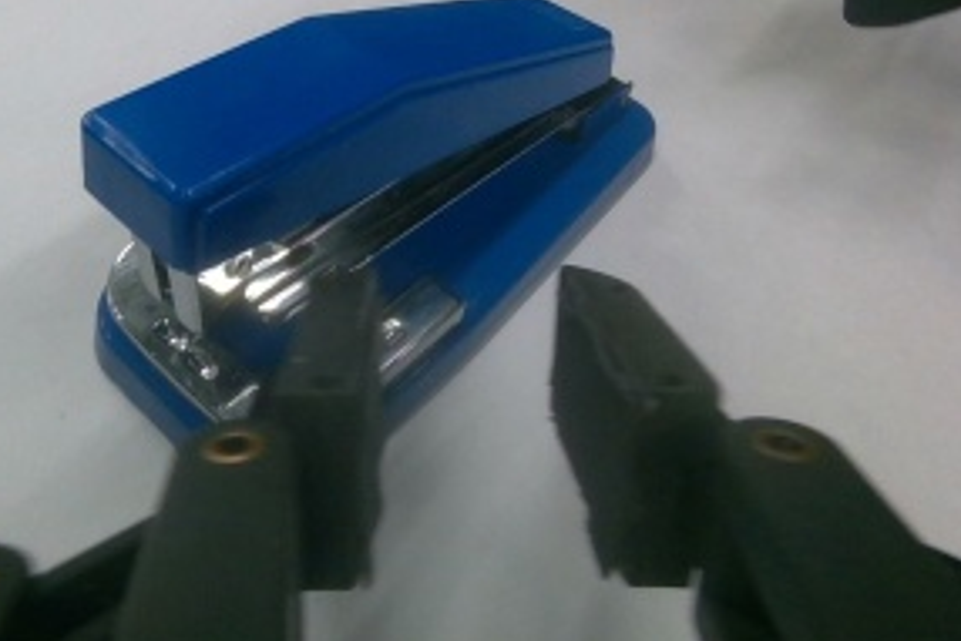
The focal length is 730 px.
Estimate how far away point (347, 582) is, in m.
0.077
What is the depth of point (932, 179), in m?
0.190
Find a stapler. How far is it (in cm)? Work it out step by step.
Location: (414, 142)
Edges: (352, 15), (395, 419)
Size in pixels = √((395 − 352)² + (419 − 15)²) = 406 px
Actual size ≈ 6.8 cm
Distance from the camera = focal length × actual size / size in pixels = 730 × 6.8 / 406 = 12.2 cm
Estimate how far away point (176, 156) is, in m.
0.088
